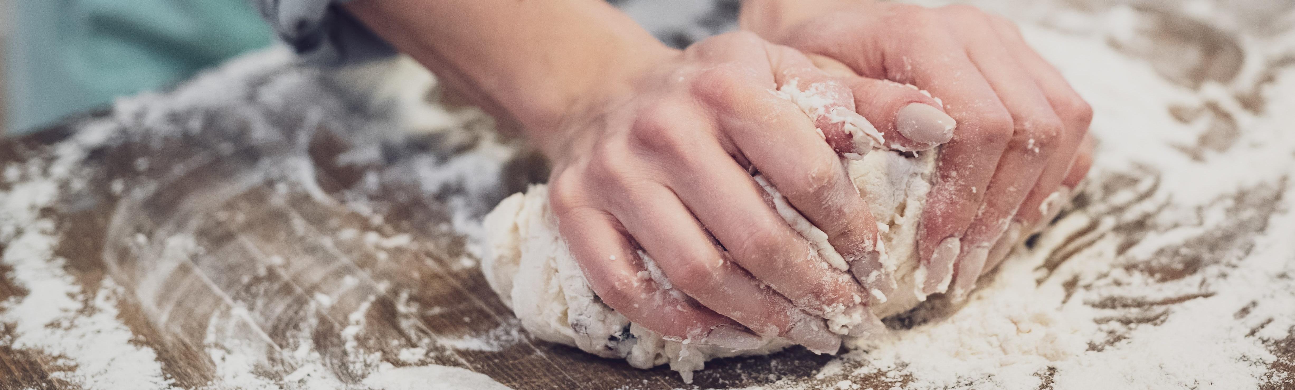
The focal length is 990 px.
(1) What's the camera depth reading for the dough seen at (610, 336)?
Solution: 38.8 cm
